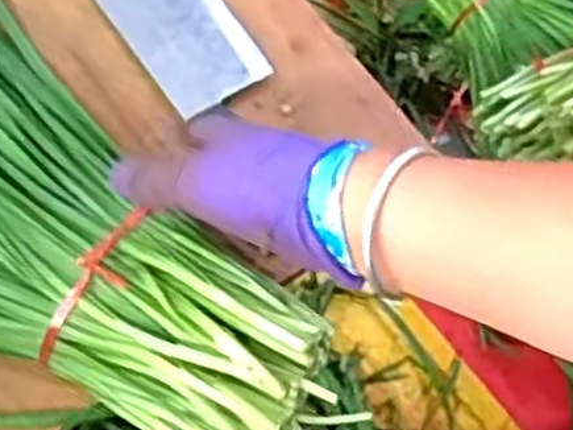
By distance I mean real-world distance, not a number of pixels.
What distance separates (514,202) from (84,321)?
22.7 centimetres

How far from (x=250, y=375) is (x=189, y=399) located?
3.6cm

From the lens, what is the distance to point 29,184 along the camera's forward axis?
20.11 inches

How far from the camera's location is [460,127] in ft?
3.067

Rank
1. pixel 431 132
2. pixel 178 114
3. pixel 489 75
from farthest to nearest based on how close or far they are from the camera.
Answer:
1. pixel 431 132
2. pixel 489 75
3. pixel 178 114

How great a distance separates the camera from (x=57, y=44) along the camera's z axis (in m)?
0.632

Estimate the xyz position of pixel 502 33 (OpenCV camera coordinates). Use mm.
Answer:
(185, -156, 839)

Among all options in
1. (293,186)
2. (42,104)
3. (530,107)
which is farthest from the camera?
(530,107)

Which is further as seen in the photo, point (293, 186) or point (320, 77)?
point (320, 77)

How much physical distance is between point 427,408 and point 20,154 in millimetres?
439

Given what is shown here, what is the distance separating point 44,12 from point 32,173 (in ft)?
0.557

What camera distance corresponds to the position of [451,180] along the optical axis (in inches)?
15.03

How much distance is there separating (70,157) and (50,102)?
1.62 inches

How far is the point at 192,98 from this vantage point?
605 mm

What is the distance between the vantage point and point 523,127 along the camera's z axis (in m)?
0.770

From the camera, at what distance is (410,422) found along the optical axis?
0.813 m

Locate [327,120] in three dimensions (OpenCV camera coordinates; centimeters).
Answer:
(2.6, -5.9, 61.3)

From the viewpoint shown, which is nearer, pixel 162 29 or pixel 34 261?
pixel 34 261

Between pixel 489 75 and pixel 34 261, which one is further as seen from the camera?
pixel 489 75

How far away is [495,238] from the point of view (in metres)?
0.361

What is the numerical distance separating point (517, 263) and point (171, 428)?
213 mm

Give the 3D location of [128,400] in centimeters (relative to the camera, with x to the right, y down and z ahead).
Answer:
(-7.9, 9.3, 49.3)

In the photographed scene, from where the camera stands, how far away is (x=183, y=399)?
0.484 m
